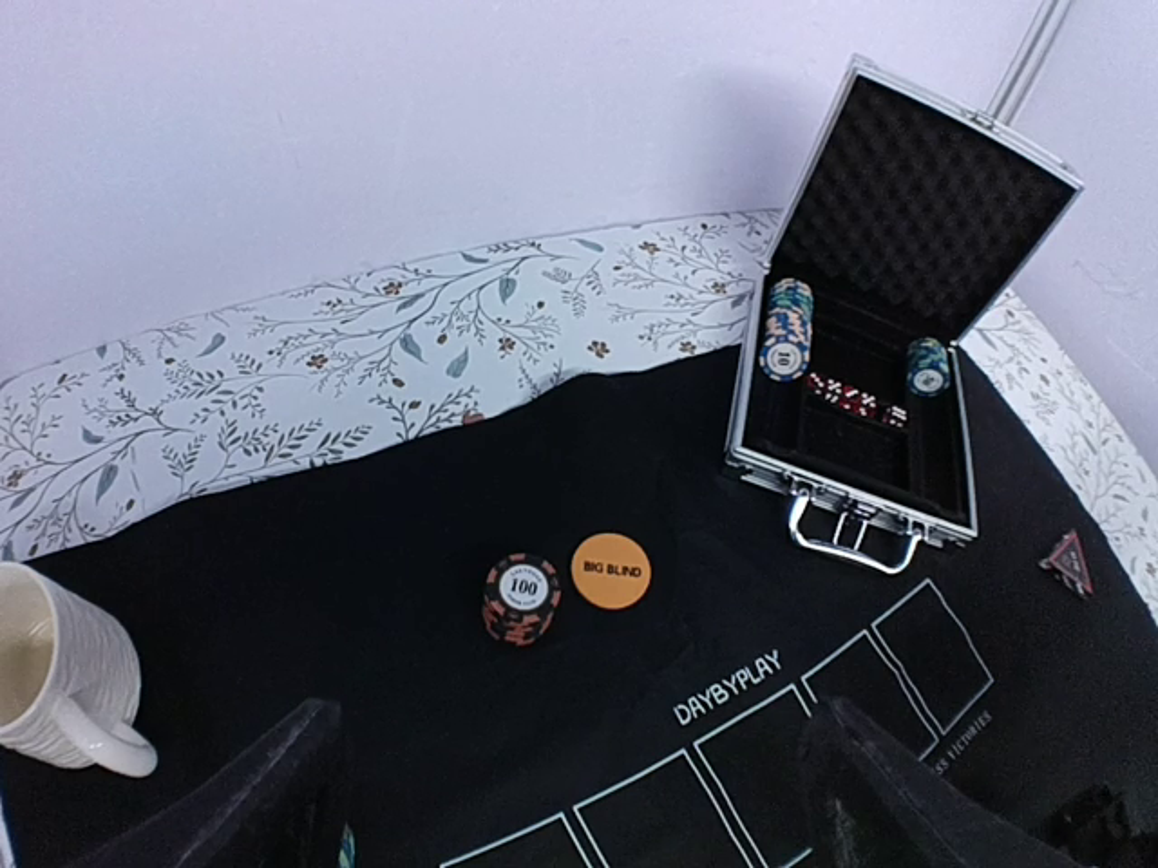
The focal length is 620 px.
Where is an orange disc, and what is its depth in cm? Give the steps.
Pixel: (608, 565)
Edges: (572, 571), (650, 571)
Size in pixels = 650 − 572 = 78 px
Physical size ≈ 4.7 cm
Distance from the camera = focal length × physical size ÷ size in pixels = 620 × 4.7 ÷ 78 = 37.4 cm
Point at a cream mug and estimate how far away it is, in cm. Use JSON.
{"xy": [69, 668], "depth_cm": 21.0}
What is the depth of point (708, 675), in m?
0.335
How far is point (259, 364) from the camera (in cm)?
41.6
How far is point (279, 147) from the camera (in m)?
0.363
